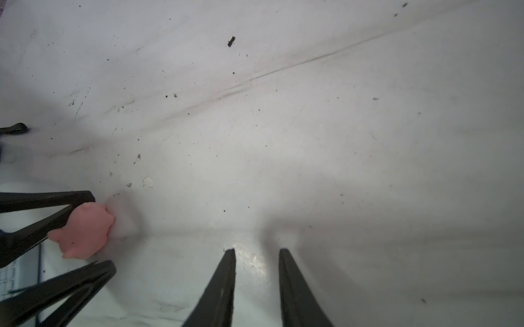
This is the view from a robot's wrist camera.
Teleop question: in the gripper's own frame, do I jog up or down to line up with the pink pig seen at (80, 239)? Down
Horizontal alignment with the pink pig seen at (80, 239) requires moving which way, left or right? Left
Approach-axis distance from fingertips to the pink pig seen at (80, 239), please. 4.3cm
